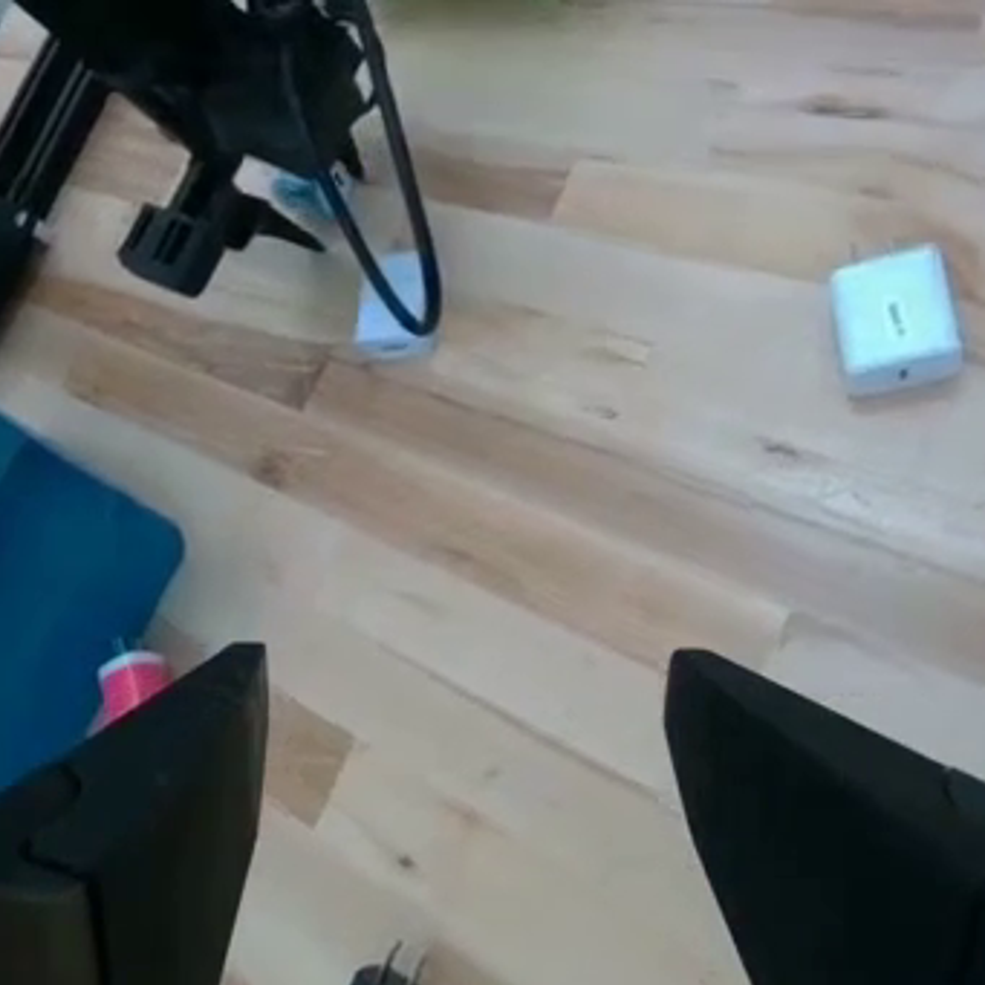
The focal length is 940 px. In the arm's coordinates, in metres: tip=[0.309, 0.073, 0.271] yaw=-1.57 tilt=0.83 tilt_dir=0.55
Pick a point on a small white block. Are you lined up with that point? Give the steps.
Small white block: at (891, 293)
Where the gripper would land if it went straight down: (791, 793)
Error right in the picture ≈ 0.060 m
Error up in the picture ≈ 0.179 m
Picture right, in the arm's axes = (cos(yaw), sin(yaw)) = (cos(-1.57), sin(-1.57)) = (0.001, -1.000)
Picture up, in the arm's axes = (-sin(yaw), cos(yaw)) = (1.000, 0.001)
Move = error right × picture right + error up × picture up = 0.060 × (0.001, -1.000) + 0.179 × (1.000, 0.001) = (0.179, -0.060) m
Goal = tip + move = (0.309, 0.073) + (0.179, -0.060) = (0.488, 0.013) m
Length of the move = √(0.179² + (-0.060)²) = 0.189 m
Lined up (within 0.02 m)? 0.189 ≥ 0.02, so no
